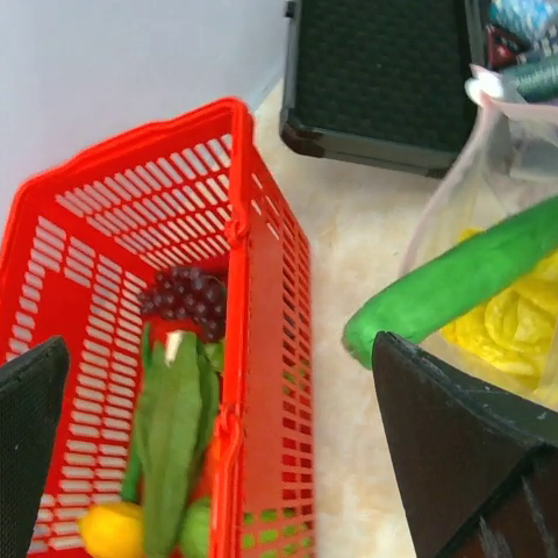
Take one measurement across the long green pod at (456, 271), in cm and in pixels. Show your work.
Physical size ≈ 3.0 cm
Opposite edges: (445, 253), (477, 304)
Size in pixels = sqrt((477 - 445)^2 + (304 - 253)^2) = 60 px
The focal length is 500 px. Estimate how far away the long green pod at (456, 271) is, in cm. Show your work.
Depth = focal length * physical size / size in pixels = 500 * 3.0 / 60 = 25.0 cm
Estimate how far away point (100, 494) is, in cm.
60.2
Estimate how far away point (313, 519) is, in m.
0.503
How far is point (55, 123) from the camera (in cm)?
65.7
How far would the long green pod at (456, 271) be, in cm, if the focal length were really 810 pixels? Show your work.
Depth = focal length * physical size / size in pixels = 810 * 3.0 / 60 = 40.5 cm
